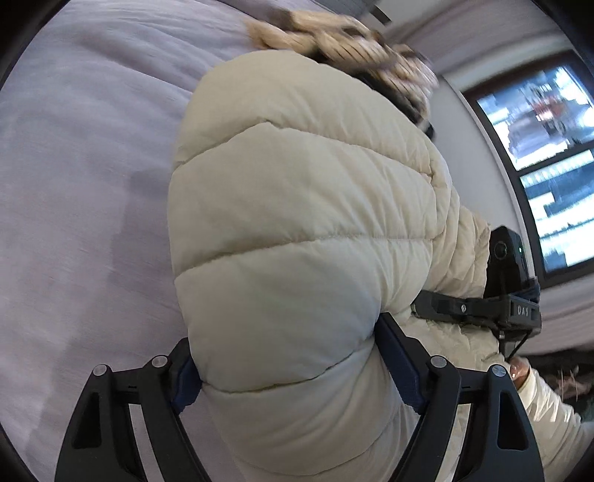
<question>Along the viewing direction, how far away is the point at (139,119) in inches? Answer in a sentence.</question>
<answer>The depth is 6.6 in.</answer>
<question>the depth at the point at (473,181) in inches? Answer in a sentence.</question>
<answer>The depth is 38.9 in.</answer>
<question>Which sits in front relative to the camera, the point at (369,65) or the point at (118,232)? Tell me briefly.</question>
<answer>the point at (118,232)</answer>
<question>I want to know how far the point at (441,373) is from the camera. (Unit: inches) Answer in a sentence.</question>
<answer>The camera is 2.4 in from the point at (441,373).</answer>
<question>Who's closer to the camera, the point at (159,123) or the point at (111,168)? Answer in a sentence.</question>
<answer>The point at (111,168) is nearer.</answer>
